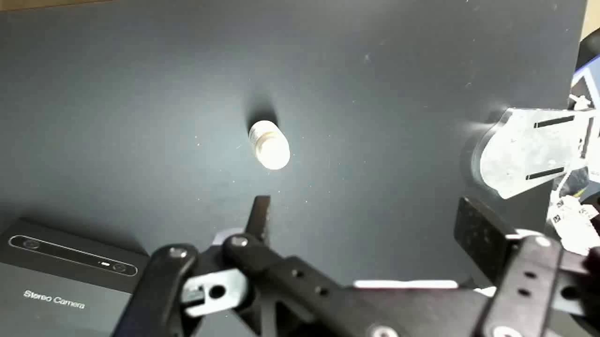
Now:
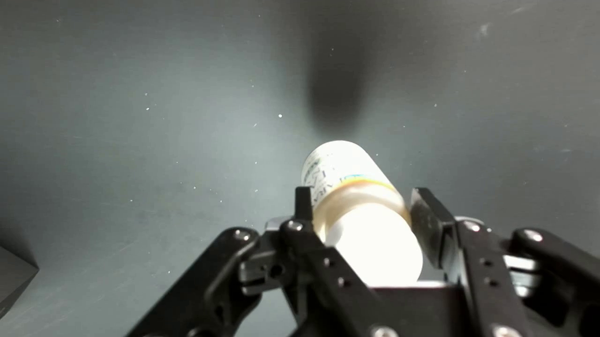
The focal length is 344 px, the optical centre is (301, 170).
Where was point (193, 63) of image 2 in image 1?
[219, 113]
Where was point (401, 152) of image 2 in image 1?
[342, 130]
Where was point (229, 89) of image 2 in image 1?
[241, 122]
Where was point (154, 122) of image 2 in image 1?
[203, 151]
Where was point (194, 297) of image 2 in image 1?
on the gripper
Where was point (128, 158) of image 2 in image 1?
[192, 175]
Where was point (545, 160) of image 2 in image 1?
[417, 114]
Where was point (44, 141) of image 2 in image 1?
[141, 179]
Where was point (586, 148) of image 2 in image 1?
[435, 102]
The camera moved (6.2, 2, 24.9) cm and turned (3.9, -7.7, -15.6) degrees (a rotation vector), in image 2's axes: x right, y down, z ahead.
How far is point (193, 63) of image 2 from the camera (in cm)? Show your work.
Match in image 1: (219, 113)
Lens distortion: small
Corrected for the turn = (219, 113) rotated by (-3.9, 7.7, 15.6) degrees = (281, 124)
Parallax in x = 281 - 193 = 88 px
Pixels from centre = 281 - 301 = -20 px
Depth = (focal length · move right - pixels from centre · move ahead) / parallax = (344 · 6.2 - (-20) · 24.9) / 88 = (2132.8 - (-498)) / 88 = 2630.8 / 88 = 29.9 cm
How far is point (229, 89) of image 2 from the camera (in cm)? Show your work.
Match in image 1: (241, 122)
Lens distortion: small
Corrected for the turn = (241, 122) rotated by (-3.9, 7.7, 15.6) degrees = (299, 138)
Parallax in x = 299 - 229 = 70 px
Pixels from centre = 299 - 301 = -2 px
Depth = (focal length · move right - pixels from centre · move ahead) / parallax = (344 · 6.2 - (-2) · 24.9) / 70 = (2132.8 - (-49.8)) / 70 = 2182.6 / 70 = 31.2 cm
